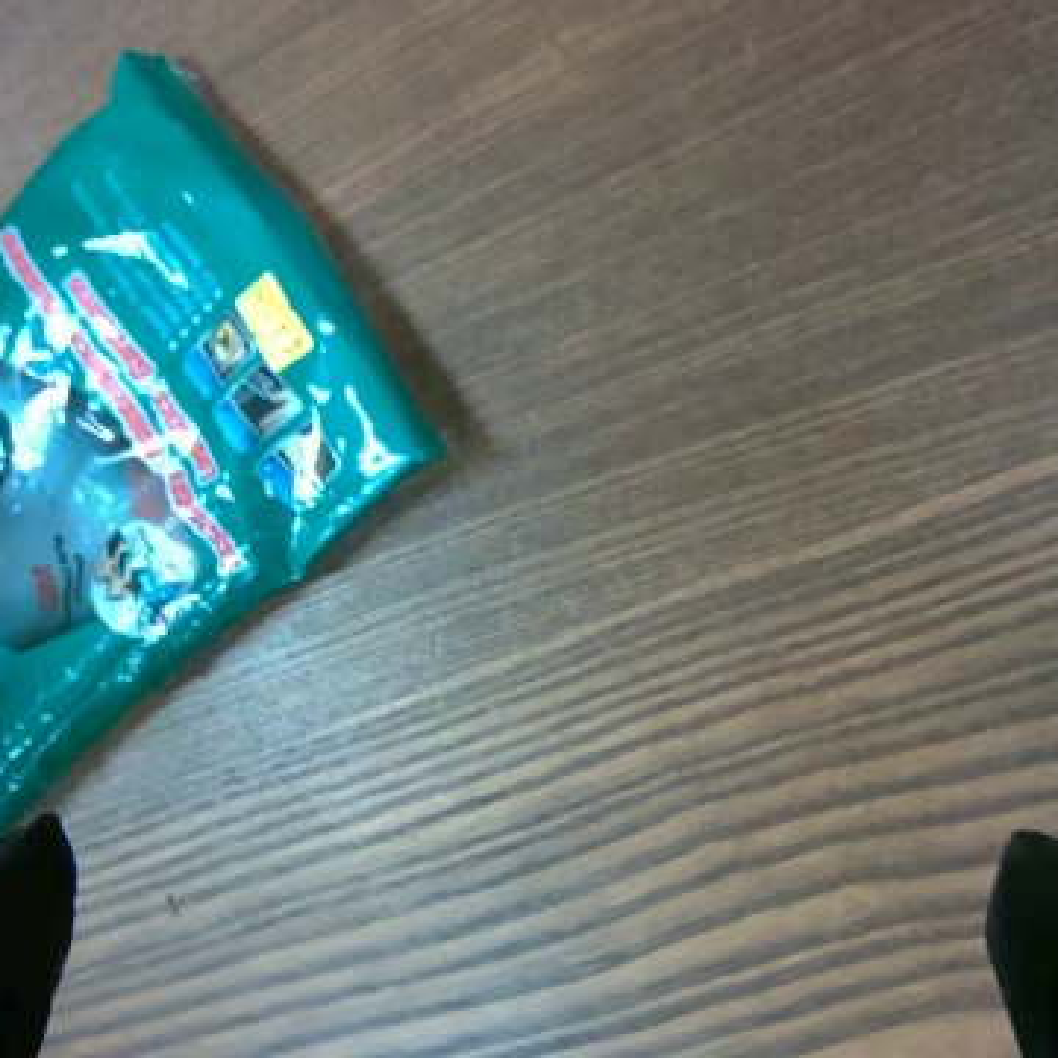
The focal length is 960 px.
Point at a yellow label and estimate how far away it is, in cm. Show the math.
Location: (268, 318)
Edges: (251, 286), (295, 359)
Size in pixels = sqrt((295 - 251)**2 + (359 - 286)**2) = 85 px
Real size ~ 2.1 cm
Depth = focal length * real size / size in pixels = 960 * 2.1 / 85 = 23.7 cm
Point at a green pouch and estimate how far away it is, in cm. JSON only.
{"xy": [133, 424], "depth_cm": 24.0}
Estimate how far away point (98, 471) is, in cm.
24.5
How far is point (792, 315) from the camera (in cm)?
20.7
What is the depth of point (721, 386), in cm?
21.2
